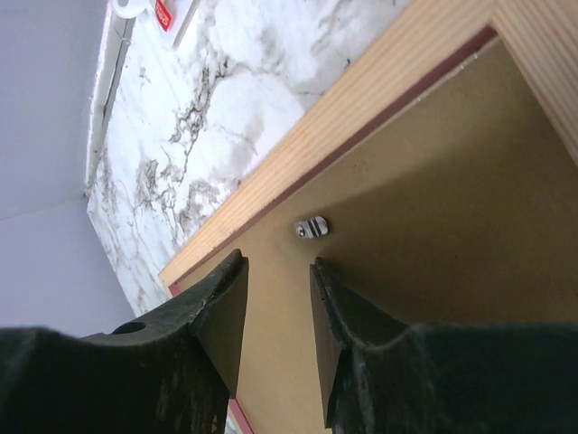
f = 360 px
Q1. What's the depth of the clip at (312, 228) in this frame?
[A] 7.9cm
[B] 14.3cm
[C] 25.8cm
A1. [B]

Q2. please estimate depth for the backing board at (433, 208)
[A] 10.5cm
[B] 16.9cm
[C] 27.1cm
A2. [A]

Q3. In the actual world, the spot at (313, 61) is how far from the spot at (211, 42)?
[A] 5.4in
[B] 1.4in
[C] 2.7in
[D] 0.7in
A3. [C]

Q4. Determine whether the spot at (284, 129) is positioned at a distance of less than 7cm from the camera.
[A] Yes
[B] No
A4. [B]

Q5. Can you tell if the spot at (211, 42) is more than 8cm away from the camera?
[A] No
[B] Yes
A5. [B]

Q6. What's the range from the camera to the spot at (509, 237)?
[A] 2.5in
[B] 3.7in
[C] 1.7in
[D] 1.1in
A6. [B]

